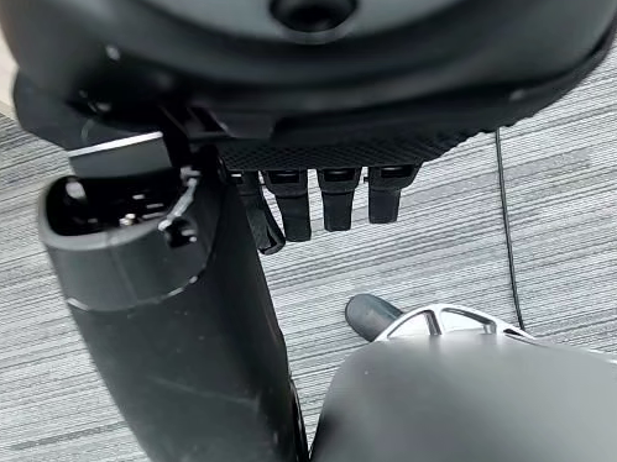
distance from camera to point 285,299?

60.8cm

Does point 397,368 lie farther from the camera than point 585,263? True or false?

False

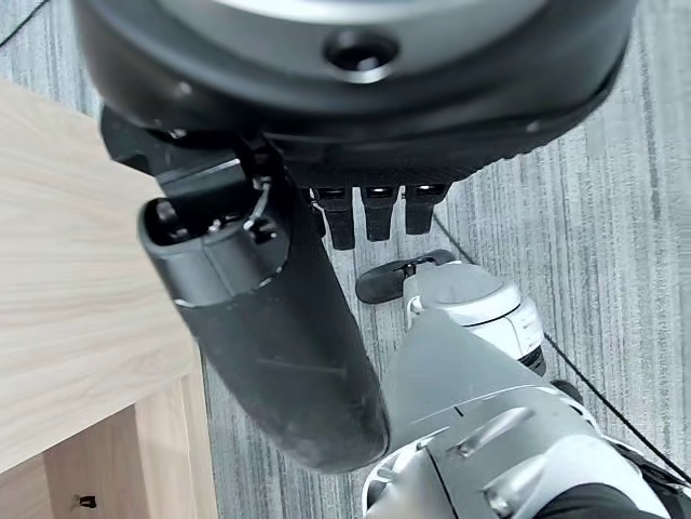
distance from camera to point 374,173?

6.7cm

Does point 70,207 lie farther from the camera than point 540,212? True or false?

False

